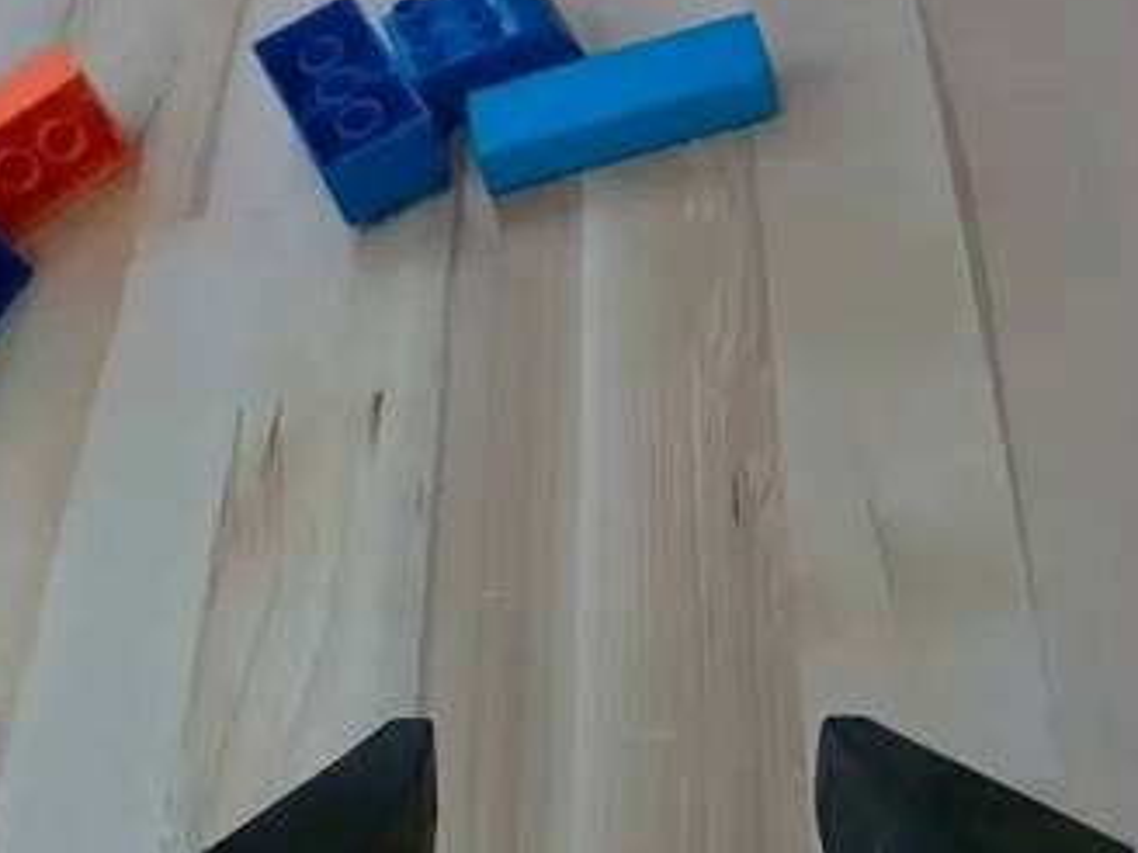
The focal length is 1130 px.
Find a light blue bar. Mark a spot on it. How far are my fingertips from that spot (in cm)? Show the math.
Where the fingertips would meet: at (624, 776), depth ~ 11.0 cm
Light blue bar: at (667, 88), depth ~ 27.6 cm
Forward = object depth - fingertip depth = 27.6 - 11.0 = 16.6 cm
Right of the fingertips ~ 2.6 cm
Down from the fingertips ~ -14.0 cm
Total distance = sqrt(forward**2 + right**2 + down**2) = sqrt(16.6**2 + 2.6**2 + (-14.0)**2) = 21.9 cm
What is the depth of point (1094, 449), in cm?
22.0
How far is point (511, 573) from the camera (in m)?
0.241
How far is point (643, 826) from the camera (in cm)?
20.9
